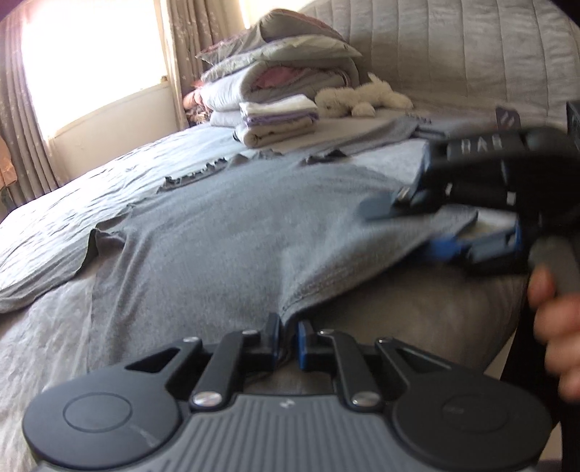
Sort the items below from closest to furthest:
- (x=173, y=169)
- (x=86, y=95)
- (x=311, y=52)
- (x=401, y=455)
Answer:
(x=401, y=455), (x=173, y=169), (x=311, y=52), (x=86, y=95)

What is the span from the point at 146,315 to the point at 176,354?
0.139 m

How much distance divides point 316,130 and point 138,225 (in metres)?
0.534

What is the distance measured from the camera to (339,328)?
163 millimetres

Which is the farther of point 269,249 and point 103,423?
point 269,249

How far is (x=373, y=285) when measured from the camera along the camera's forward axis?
0.189 m

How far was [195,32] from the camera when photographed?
184.1 centimetres

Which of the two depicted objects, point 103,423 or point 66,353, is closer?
point 103,423

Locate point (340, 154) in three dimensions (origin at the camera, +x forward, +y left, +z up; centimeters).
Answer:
(45.5, -9.7, 18.1)

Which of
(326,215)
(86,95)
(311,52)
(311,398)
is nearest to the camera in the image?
(311,398)

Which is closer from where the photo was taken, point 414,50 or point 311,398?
point 311,398

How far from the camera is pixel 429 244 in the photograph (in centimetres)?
18.3

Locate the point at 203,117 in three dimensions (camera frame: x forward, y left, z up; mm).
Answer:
(1927, 668, 1121)

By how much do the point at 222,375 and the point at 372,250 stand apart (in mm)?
127

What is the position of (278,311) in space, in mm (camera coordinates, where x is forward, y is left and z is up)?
(184, 5, -38)

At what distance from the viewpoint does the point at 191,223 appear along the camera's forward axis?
32.9 cm

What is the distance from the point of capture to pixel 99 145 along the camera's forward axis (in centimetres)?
202.3

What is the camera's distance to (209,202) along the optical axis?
0.376 metres

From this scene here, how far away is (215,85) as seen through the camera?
3.500 feet

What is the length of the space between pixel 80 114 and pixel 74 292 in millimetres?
2777

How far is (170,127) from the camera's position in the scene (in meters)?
2.319

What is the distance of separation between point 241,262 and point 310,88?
927 mm

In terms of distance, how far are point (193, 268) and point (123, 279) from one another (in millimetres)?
87
